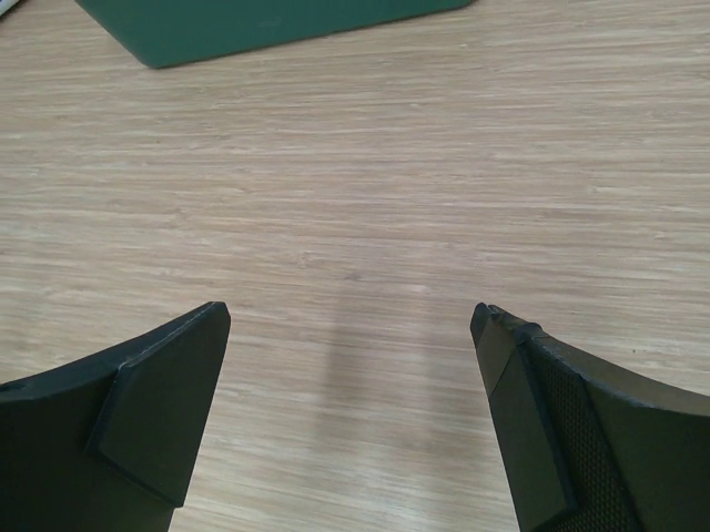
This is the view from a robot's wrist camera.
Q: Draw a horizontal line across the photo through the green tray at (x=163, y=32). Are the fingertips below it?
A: yes
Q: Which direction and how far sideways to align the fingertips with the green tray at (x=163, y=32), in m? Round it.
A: 0.15 m to the left
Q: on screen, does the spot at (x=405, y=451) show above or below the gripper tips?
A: below
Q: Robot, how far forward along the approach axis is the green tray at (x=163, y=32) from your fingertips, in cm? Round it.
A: 27 cm
